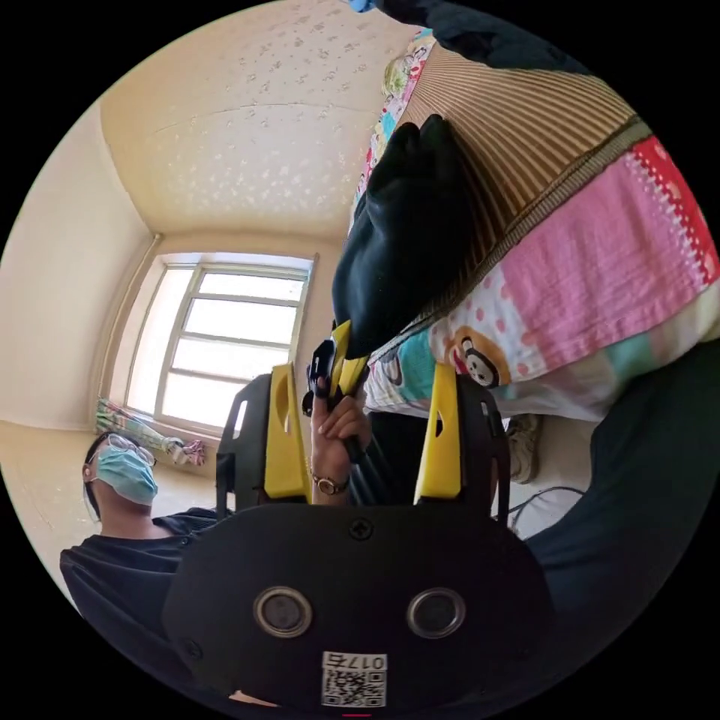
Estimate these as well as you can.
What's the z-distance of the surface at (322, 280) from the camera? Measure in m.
2.14 m
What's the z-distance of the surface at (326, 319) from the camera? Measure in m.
2.07 m
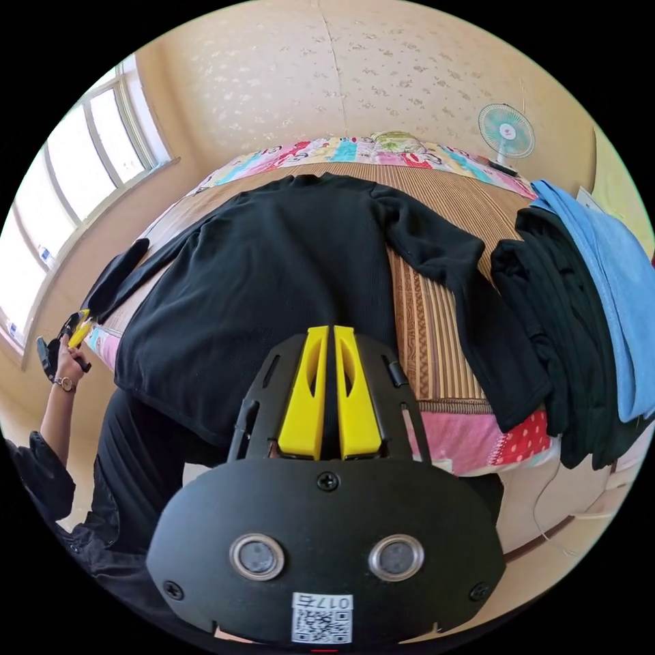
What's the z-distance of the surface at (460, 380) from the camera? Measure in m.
0.19 m
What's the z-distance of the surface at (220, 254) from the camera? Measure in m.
0.35 m
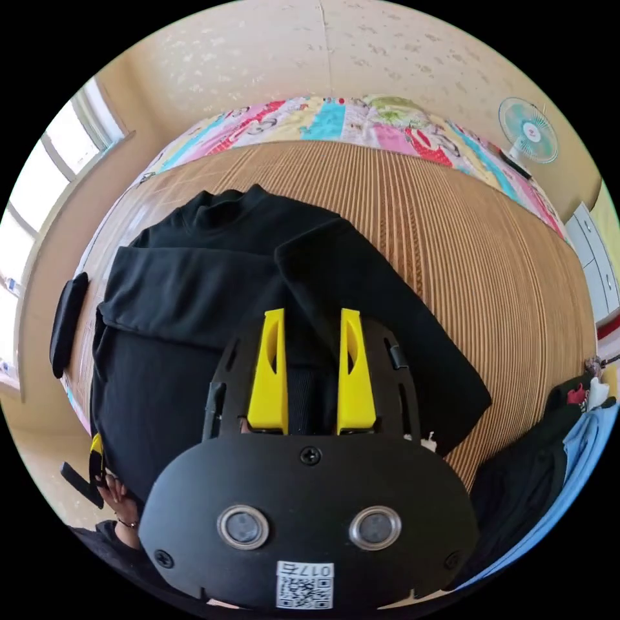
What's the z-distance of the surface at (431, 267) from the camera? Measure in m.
0.24 m
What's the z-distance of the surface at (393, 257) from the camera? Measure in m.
0.25 m
